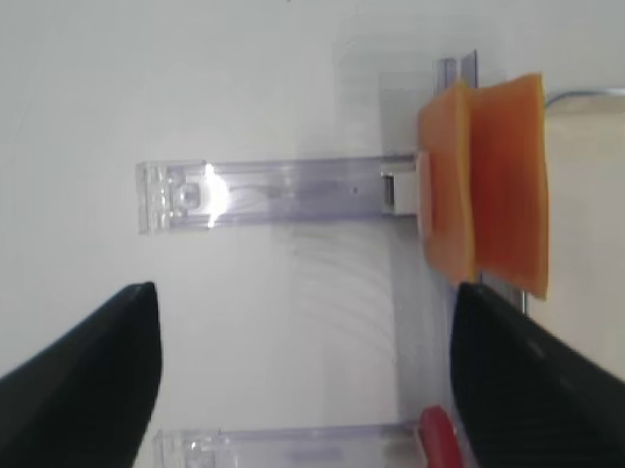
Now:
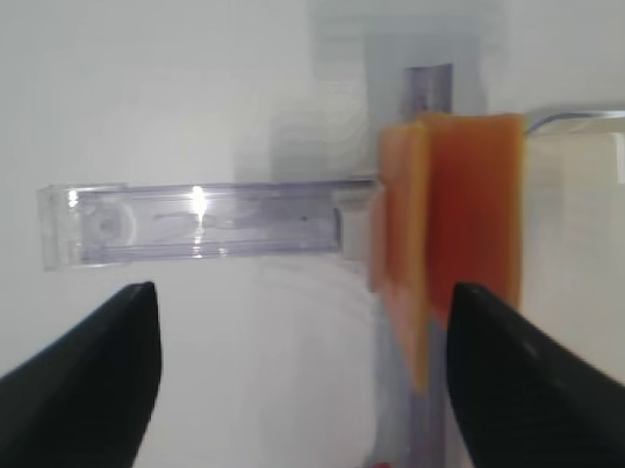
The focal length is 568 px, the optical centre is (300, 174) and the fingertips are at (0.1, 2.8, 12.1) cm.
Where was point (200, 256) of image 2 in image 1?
[269, 222]
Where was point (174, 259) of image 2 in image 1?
[246, 225]
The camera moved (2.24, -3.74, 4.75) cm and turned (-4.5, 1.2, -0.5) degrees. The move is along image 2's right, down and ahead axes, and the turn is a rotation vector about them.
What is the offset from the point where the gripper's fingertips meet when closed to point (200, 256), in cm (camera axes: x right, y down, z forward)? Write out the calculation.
Same point in image 1: (269, 222)
Lens distortion: small
Corrected for the turn = (269, 222) rotated by (4.5, -1.2, 0.5) degrees = (257, 177)
Disparity in y = 177 - 256 = -79 px
Pixels from centre = 177 - 174 = 3 px
Depth = (focal length * move down - pixels from centre * move ahead) / disparity = (568 * (-3.74) - 3 * 4.75) / (-79) = (-2124.32 - 14.25) / (-79) = -2138.57 / (-79) = 27.1 cm
Right of the camera = (x - centre x) * depth / focal length = (200 - 300) * 27.1 / 568 = -4.8 cm
Down from the camera = (y - centre y) * depth / focal length = (256 - 174) * 27.1 / 568 = 3.9 cm
Offset = (right, down, depth) - fingertips = (-4.8, 3.9, 27.1) - (0.1, 2.8, 12.1) = (-4.9, 1.1, 15.0) cm
Between the fingers? no
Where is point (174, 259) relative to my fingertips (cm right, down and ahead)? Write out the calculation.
Same point in image 1: (246, 225)
Lens distortion: small
Corrected for the turn = (246, 225) rotated by (4.5, -1.2, 0.5) degrees = (234, 180)
Disparity in y = 180 - 259 = -79 px
Pixels from centre = 180 - 174 = 6 px
Depth = (focal length * move down - pixels from centre * move ahead) / disparity = (568 * (-3.74) - 6 * 4.75) / (-79) = (-2124.32 - 28.5) / (-79) = -2152.82 / (-79) = 27.3 cm
Right of the camera = (x - centre x) * depth / focal length = (174 - 300) * 27.3 / 568 = -6.1 cm
Down from the camera = (y - centre y) * depth / focal length = (259 - 174) * 27.3 / 568 = 4.1 cm
Offset = (right, down, depth) - fingertips = (-6.1, 4.1, 27.3) - (0.1, 2.8, 12.1) = (-6.2, 1.3, 15.2) cm
Between the fingers? no
